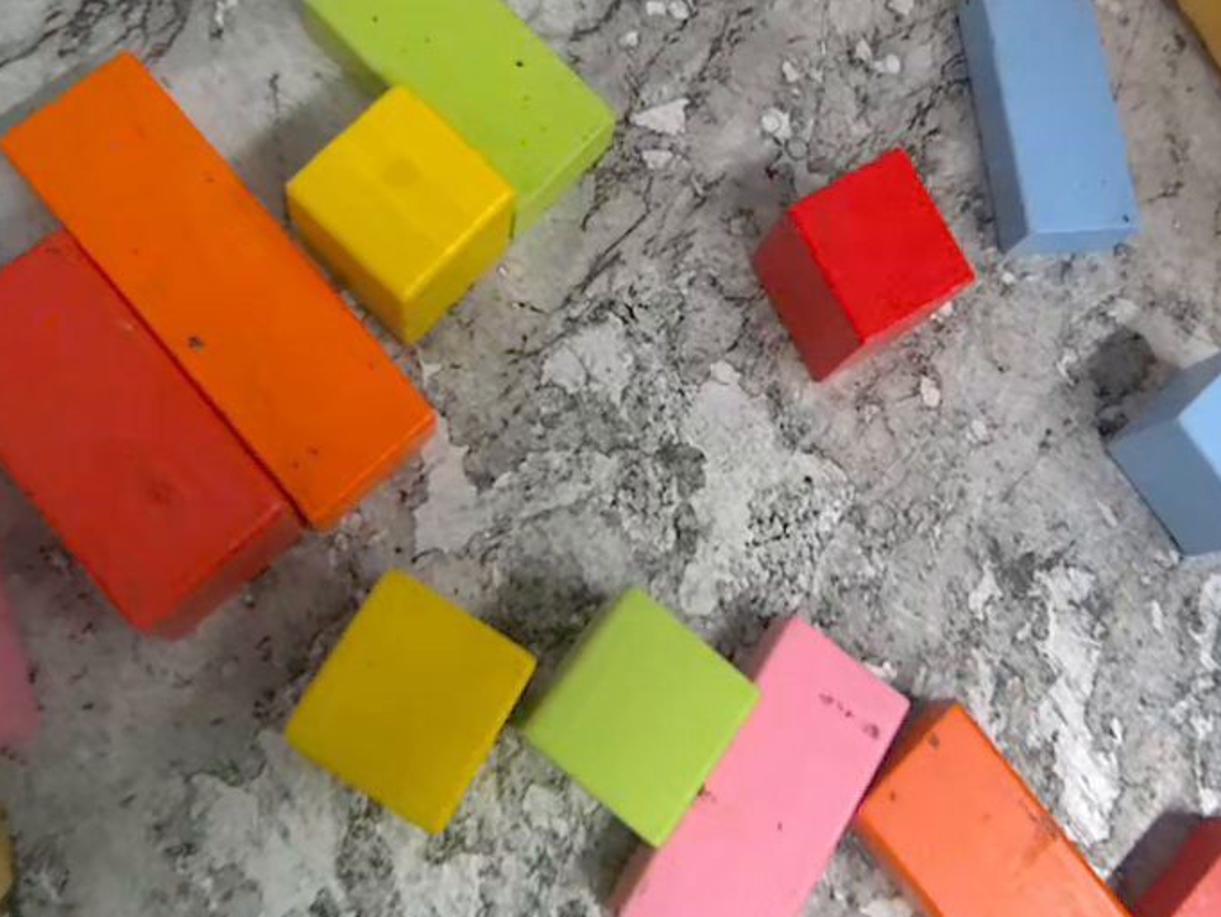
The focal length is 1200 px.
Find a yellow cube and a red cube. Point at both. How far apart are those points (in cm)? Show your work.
Yellow cube: at (401, 205), depth ≈ 21.2 cm
Red cube: at (854, 264), depth ≈ 22.9 cm
Difference across the image ≈ 8.2 cm
Depth difference = 22.9 − 21.2 = 1.7 cm
Total distance = √(difference across the image² + depth difference²) = √(8.2² + 1.7²) = 8.4 cm
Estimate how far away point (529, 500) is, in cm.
23.2
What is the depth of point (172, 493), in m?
0.191
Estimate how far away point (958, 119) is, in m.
0.276
